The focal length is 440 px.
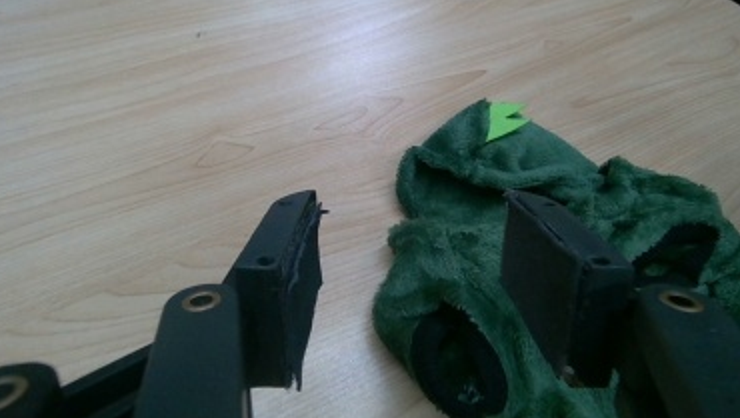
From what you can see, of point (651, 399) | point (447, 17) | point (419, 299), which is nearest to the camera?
point (651, 399)

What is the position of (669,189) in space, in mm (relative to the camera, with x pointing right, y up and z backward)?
(149, 10, -216)

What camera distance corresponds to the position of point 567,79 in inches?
12.21

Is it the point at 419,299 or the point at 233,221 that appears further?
the point at 233,221

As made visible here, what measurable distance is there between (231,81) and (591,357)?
0.248m

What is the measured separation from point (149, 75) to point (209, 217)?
0.364ft

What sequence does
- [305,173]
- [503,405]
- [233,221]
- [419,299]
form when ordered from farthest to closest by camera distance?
1. [305,173]
2. [233,221]
3. [419,299]
4. [503,405]

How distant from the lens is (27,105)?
233 mm

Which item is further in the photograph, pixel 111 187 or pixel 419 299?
pixel 111 187

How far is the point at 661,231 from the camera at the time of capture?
0.645 ft

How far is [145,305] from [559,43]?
0.333m

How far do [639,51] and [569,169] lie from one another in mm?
194

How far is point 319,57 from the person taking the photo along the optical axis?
11.30 inches

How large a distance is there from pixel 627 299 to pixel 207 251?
0.174m

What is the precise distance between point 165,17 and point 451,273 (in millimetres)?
255

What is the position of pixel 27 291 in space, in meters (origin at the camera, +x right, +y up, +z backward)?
(-0.143, -0.034, -0.179)

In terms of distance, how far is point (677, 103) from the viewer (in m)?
0.311

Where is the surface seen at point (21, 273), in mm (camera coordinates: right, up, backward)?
(-148, -27, -182)

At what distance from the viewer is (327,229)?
215mm

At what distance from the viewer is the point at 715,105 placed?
0.316m

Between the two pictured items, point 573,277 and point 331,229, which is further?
point 331,229

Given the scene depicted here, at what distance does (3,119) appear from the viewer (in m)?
0.226

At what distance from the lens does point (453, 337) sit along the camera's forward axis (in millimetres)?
161
